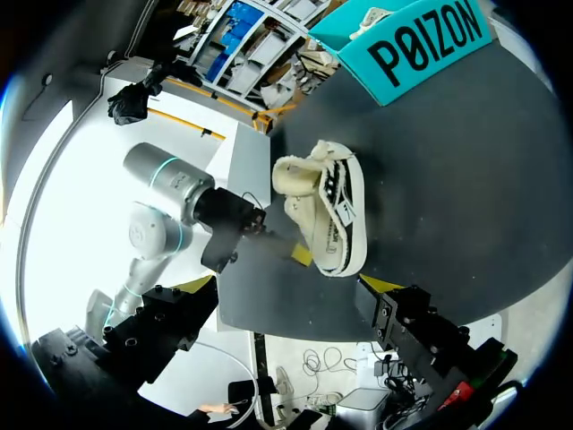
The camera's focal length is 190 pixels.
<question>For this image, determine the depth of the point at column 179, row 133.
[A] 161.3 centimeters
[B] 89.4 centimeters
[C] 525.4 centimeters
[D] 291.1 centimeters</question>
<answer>[A]</answer>
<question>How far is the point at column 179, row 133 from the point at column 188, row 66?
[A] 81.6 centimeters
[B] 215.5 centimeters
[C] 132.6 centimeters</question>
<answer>[A]</answer>
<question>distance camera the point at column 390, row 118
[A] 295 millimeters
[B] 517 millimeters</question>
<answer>[A]</answer>
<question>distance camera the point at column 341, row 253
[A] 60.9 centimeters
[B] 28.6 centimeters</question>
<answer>[B]</answer>
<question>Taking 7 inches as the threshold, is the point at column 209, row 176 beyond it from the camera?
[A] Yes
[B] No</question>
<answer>[A]</answer>
